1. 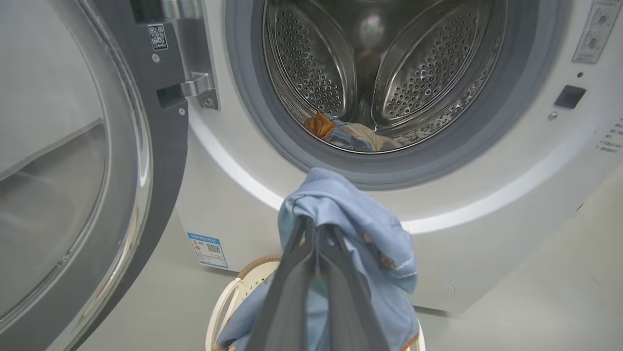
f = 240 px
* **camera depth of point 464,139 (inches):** 11.1
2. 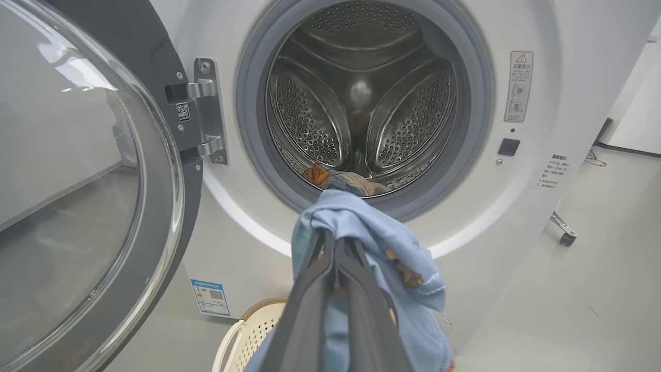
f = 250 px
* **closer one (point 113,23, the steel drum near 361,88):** point 113,23
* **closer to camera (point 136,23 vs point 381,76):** point 136,23
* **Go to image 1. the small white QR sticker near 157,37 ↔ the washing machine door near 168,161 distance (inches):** 4.5
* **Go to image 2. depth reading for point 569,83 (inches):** 10.5
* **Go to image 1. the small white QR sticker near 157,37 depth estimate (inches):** 7.9
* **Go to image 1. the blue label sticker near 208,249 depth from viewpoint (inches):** 17.7
